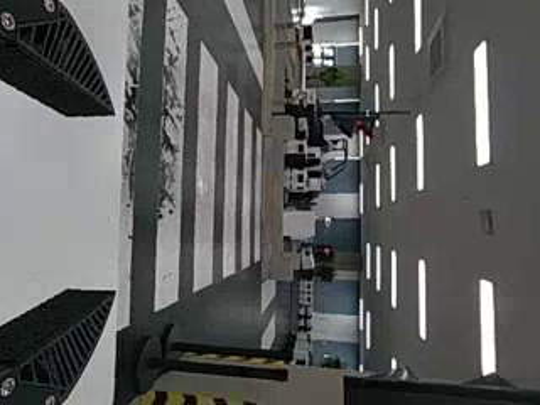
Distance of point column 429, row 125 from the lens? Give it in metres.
About 5.800 metres from the camera.

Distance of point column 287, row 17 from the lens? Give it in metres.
About 7.609 metres from the camera.

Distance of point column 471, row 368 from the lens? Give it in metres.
About 4.143 metres from the camera.

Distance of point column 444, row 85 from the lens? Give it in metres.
About 5.105 metres from the camera.

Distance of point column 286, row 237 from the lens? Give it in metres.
About 9.135 metres from the camera.

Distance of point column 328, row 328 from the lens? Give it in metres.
About 14.045 metres from the camera.

